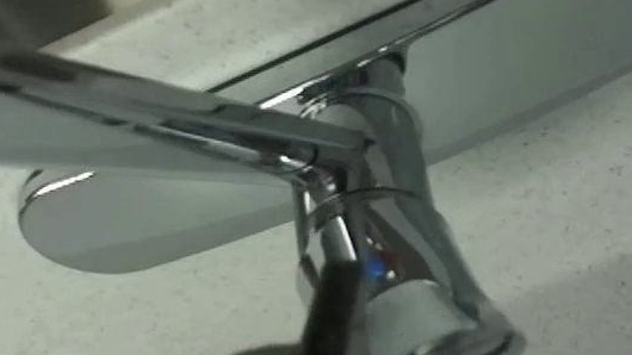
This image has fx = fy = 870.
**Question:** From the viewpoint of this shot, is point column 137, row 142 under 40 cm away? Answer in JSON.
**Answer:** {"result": true}

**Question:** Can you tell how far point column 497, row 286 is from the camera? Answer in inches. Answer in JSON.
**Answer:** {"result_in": 15.5}

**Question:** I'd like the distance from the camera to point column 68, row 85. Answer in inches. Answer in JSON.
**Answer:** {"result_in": 5.7}

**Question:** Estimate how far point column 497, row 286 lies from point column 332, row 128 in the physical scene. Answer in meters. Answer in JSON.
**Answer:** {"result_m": 0.178}

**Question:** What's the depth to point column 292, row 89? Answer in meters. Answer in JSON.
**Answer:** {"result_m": 0.294}

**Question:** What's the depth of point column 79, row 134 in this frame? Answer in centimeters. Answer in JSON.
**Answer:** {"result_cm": 16.2}

